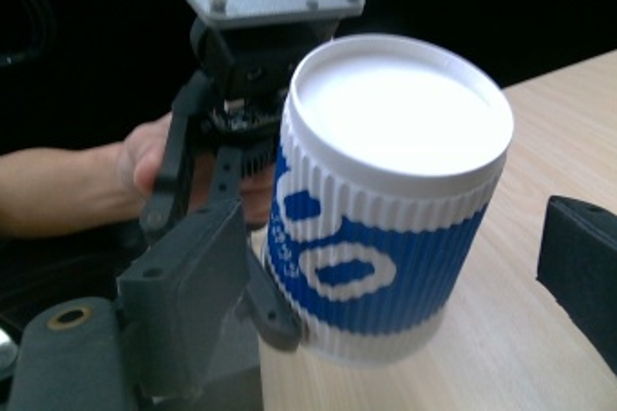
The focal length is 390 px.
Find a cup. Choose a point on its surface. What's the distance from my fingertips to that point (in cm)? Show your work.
Where the fingertips would meet: pixel (390, 216), depth ≈ 11.2 cm
Cup: pixel (398, 125), depth ≈ 10.1 cm
Ahead = object depth − fingertip depth = 10.1 − 11.2 = -1.1 cm
Right of the fingertips ≈ 0.1 cm
Down from the fingertips ≈ -2.4 cm
Total distance = √(ahead² + right² + down²) = √((-1.1)² + 0.1² + (-2.4)²) = 2.6 cm
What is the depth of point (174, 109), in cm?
17.3
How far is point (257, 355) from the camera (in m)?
0.275
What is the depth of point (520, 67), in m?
1.377
